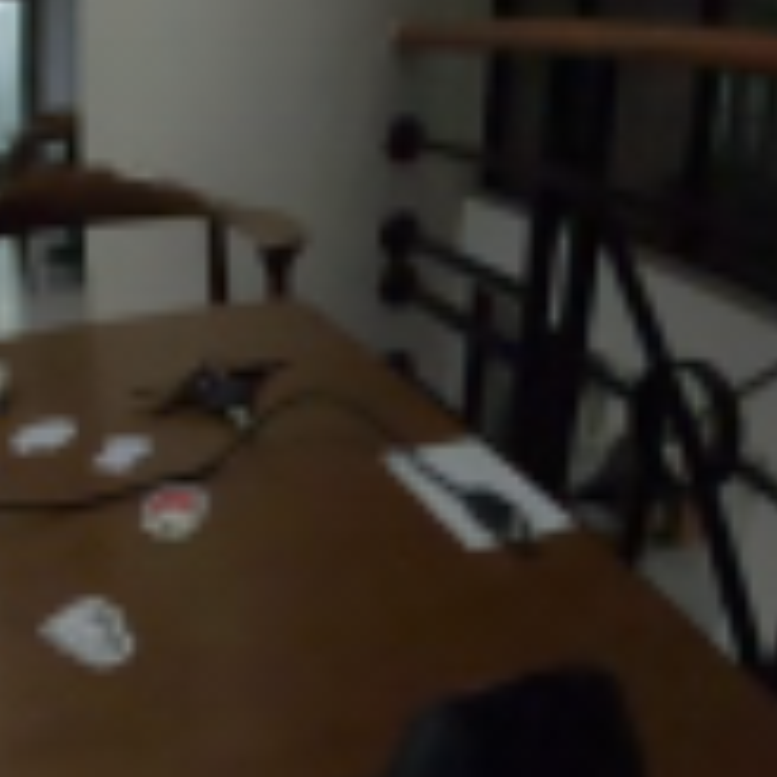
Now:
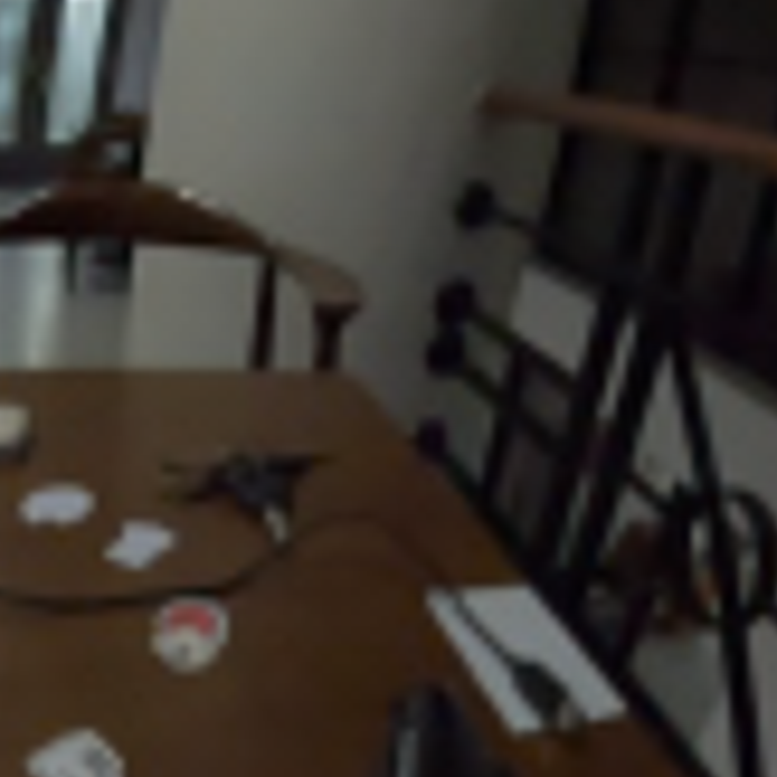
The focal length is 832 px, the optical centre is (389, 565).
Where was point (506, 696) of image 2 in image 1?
[459, 520]
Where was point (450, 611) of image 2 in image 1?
[403, 463]
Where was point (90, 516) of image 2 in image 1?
[74, 439]
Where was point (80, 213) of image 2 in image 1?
[27, 205]
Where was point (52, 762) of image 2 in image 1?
[62, 625]
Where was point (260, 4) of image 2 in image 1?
out of view
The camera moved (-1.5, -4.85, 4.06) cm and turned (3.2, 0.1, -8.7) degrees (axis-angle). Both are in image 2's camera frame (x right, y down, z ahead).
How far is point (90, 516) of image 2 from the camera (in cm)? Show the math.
In image 1: (74, 439)
Lens distortion: too large to triangulate
Depth by eye ≈ 41.8 cm
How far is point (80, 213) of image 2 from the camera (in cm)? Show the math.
In image 1: (27, 205)
Lens distortion: too large to triangulate
Depth by eye ≈ 111.2 cm
